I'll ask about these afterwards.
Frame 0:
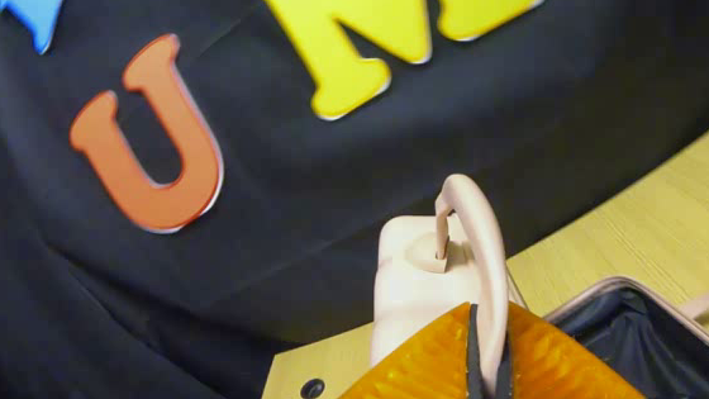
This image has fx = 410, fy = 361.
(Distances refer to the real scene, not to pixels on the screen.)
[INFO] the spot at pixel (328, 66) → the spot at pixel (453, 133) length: 178 mm
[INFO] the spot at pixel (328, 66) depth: 452 mm
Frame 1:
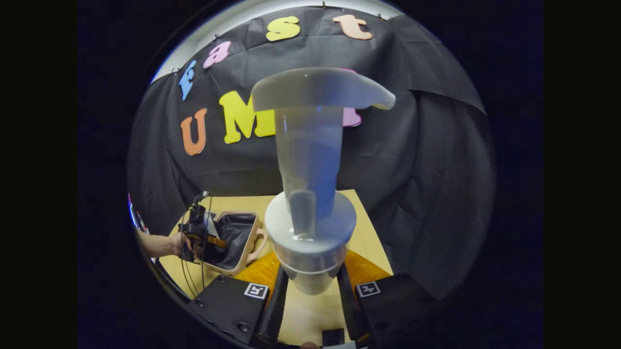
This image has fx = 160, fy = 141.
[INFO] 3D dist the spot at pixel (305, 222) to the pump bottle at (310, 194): 16 mm
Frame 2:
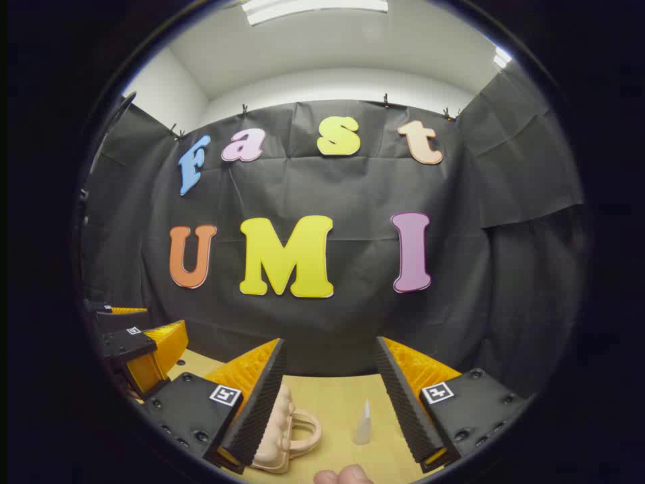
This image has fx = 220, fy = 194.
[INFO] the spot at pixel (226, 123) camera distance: 1017 mm
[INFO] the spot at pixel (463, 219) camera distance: 852 mm
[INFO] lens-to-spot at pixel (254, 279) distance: 833 mm
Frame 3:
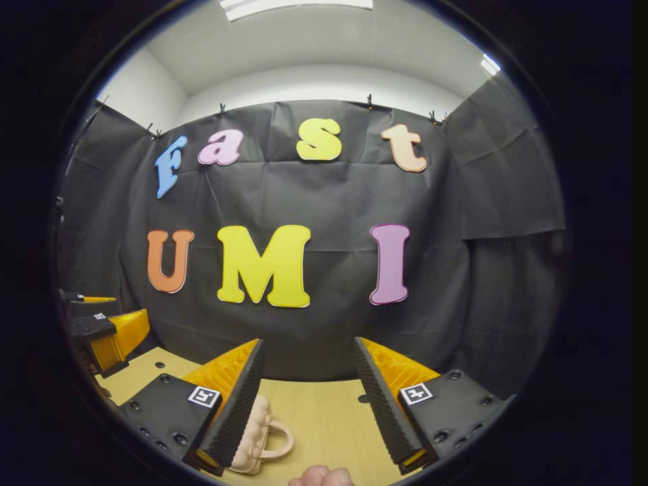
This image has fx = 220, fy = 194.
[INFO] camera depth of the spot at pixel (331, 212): 815 mm
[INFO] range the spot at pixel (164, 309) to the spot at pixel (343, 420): 969 mm
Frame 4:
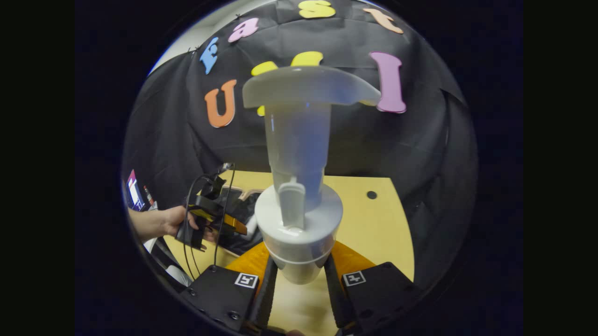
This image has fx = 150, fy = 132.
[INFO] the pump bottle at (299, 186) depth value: 61 mm
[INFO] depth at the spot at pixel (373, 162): 753 mm
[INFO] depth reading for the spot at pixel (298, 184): 62 mm
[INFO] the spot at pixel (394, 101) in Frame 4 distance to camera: 516 mm
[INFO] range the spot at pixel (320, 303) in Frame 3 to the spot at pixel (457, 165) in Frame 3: 1009 mm
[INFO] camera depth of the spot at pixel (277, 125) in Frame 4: 52 mm
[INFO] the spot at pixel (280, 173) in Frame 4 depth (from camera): 64 mm
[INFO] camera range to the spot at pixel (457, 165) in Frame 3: 927 mm
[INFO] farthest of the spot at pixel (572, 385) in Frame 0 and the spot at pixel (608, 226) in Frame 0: the spot at pixel (608, 226) in Frame 0
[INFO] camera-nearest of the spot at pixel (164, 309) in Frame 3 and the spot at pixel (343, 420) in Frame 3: the spot at pixel (343, 420) in Frame 3
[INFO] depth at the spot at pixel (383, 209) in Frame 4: 568 mm
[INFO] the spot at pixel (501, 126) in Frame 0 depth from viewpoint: 450 mm
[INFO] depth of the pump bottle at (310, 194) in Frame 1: 62 mm
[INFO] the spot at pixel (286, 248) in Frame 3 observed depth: 799 mm
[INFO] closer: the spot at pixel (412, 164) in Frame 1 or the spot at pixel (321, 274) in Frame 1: the spot at pixel (321, 274) in Frame 1
